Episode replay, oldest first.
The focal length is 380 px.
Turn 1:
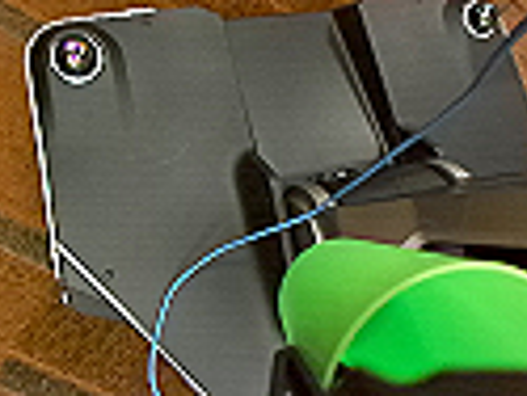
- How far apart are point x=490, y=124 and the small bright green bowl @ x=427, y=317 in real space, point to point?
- 48.5 cm
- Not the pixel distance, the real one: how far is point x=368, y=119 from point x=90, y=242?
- 38.1 cm
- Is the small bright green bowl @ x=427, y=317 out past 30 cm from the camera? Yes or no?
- no
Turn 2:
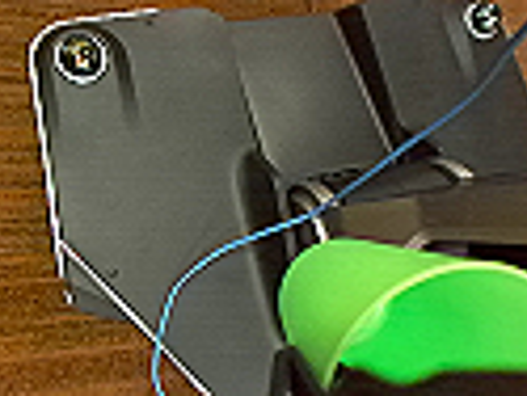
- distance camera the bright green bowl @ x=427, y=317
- 17.3 cm
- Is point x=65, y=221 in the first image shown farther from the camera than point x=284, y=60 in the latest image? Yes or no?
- no
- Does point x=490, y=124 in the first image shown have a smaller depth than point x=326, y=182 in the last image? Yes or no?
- no
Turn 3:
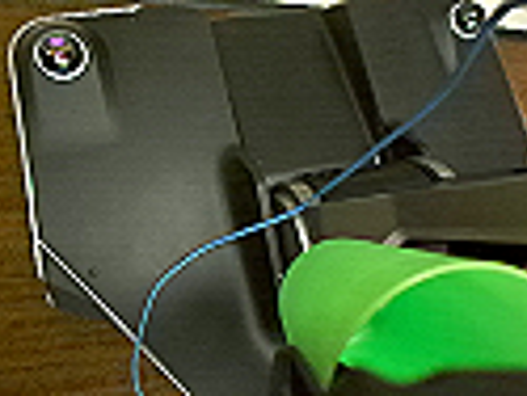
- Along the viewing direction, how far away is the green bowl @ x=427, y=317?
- 17.6 cm
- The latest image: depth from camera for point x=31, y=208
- 36.2 cm
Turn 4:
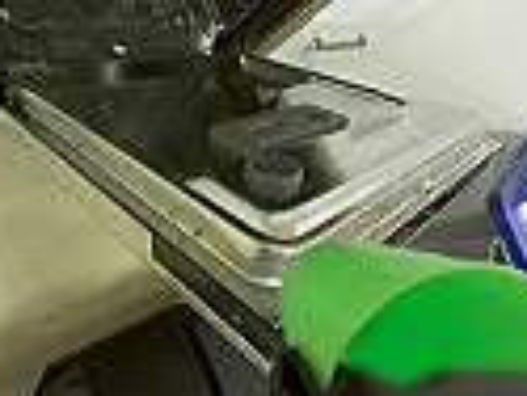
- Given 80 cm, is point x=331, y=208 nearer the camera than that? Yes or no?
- yes
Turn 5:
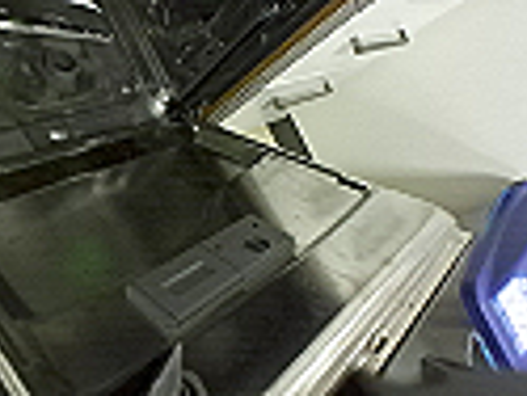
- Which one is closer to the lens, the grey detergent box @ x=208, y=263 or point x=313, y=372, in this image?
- point x=313, y=372
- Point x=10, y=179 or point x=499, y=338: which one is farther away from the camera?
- point x=499, y=338
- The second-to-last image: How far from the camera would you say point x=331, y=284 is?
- 15.8 cm
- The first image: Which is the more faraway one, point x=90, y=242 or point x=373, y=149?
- point x=373, y=149
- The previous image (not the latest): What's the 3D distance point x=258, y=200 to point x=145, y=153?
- 13.9 cm
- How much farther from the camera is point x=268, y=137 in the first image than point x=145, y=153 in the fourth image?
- 8.6 cm
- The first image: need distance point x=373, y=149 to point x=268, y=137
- 14.8 cm
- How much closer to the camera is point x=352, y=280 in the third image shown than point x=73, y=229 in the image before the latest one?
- 65.0 cm
